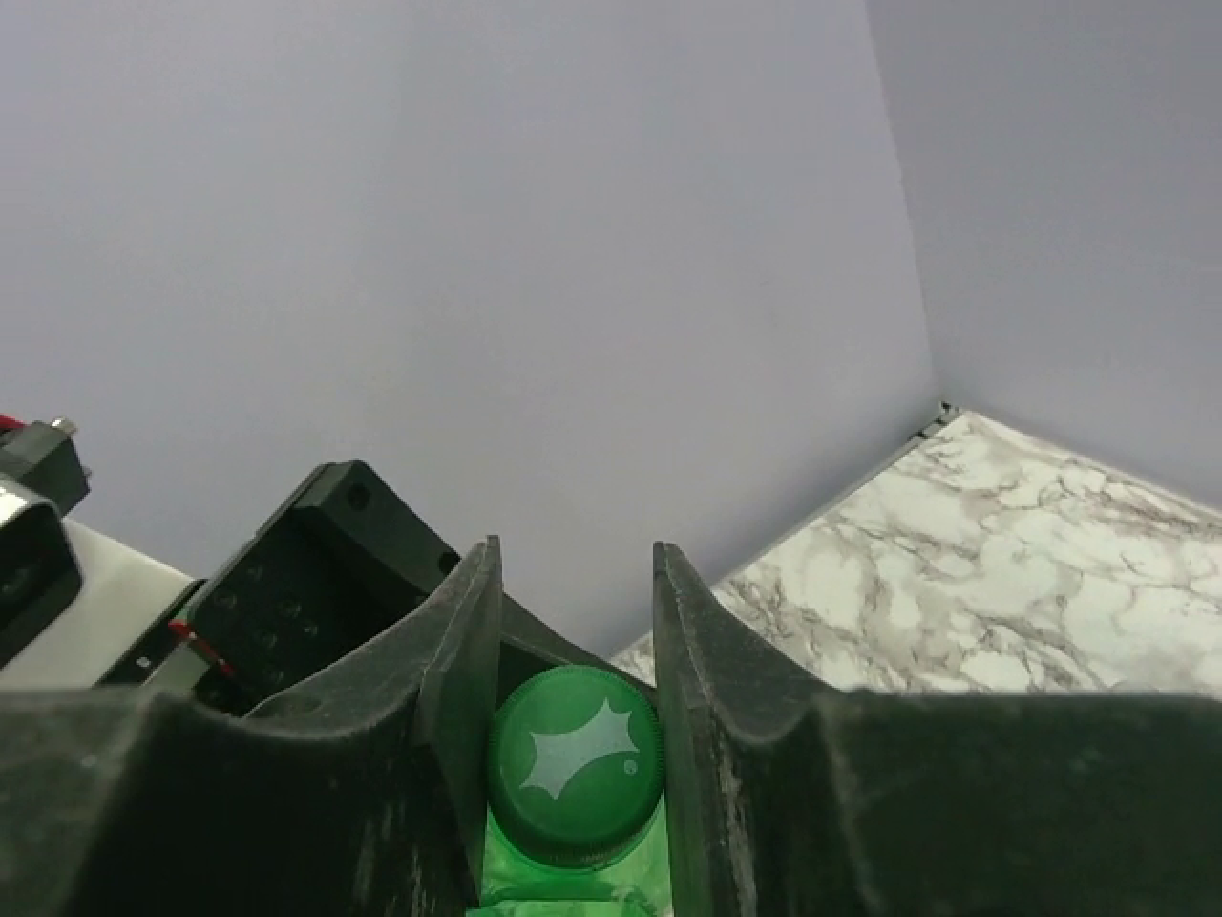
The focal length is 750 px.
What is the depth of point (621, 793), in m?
0.11
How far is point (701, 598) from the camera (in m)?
0.11
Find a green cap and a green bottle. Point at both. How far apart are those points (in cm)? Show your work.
Green cap: at (575, 746), depth ≈ 11.1 cm
Green bottle: at (575, 849), depth ≈ 10.5 cm
Gap across the image ≈ 1.3 cm
Depth gap = 11.1 − 10.5 = 0.6 cm
Total distance = √(gap across the image² + depth gap²) = √(1.3² + 0.6²) = 1.4 cm
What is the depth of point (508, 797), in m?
0.10
